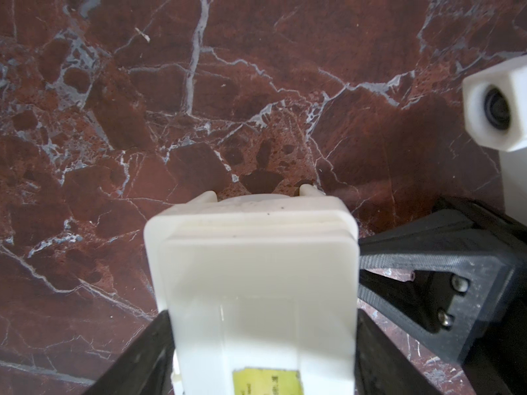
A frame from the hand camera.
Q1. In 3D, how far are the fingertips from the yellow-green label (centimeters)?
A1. approx. 2.0 cm

